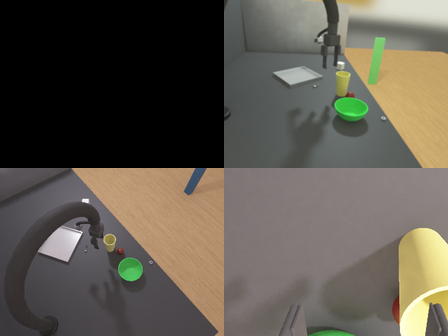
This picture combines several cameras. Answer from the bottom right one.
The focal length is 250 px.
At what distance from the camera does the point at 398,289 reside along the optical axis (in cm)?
28.6

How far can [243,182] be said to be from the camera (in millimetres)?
246

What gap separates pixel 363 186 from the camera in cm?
23.2

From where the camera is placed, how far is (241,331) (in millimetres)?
349

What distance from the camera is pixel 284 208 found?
9.99 inches

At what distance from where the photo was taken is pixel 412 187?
8.89 inches

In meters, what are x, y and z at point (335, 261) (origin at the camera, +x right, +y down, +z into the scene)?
(0.000, 0.011, 0.277)

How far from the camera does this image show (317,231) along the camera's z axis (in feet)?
0.859

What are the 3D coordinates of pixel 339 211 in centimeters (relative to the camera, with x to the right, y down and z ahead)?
(0.4, -4.1, 24.8)

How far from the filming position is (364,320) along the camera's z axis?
0.316 metres

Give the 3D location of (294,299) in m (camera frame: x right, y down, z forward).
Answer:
(-0.050, 0.058, 0.311)

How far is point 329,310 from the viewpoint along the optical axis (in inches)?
12.36
